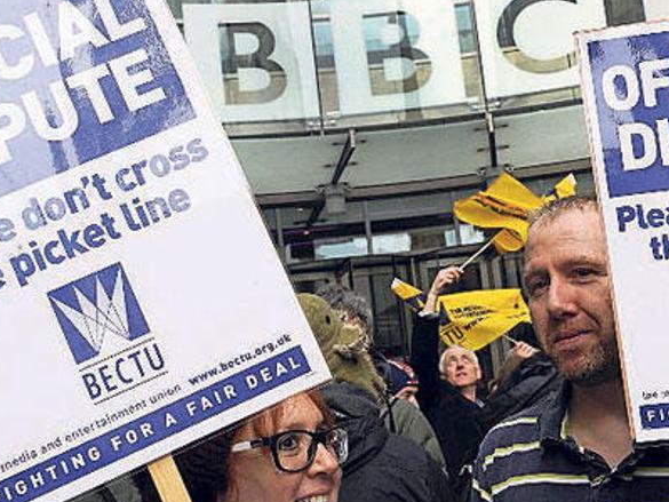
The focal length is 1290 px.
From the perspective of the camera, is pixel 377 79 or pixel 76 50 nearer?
pixel 76 50

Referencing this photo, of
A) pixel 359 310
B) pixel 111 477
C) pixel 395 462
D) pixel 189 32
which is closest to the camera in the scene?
pixel 111 477

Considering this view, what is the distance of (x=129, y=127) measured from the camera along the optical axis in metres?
2.06

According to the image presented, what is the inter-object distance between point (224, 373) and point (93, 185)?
0.36 meters

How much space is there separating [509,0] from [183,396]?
924 centimetres

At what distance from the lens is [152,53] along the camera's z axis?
2.08 meters

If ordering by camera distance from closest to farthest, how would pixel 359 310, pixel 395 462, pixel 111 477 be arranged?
pixel 111 477
pixel 395 462
pixel 359 310

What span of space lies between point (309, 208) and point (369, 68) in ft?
5.12

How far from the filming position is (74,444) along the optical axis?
2.00m

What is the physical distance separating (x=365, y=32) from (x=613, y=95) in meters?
8.79

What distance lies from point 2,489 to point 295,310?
52 centimetres

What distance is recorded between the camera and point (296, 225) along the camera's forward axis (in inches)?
462

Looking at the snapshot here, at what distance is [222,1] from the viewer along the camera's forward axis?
1083cm

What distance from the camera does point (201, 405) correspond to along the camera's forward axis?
79.1 inches

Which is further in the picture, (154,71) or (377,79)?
(377,79)

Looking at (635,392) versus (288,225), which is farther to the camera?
(288,225)

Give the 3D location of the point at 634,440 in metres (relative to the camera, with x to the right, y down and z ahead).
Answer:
(0.50, 0.32, 2.15)

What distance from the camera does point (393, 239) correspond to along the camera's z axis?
1158 cm

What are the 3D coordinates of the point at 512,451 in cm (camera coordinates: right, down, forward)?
(36, 40, 258)

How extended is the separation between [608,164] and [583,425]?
0.59 m

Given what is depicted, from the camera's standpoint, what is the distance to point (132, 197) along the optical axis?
2.05m

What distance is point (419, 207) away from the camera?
11.7 meters

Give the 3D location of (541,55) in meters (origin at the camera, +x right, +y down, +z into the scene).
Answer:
(1.73, -1.64, 10.81)
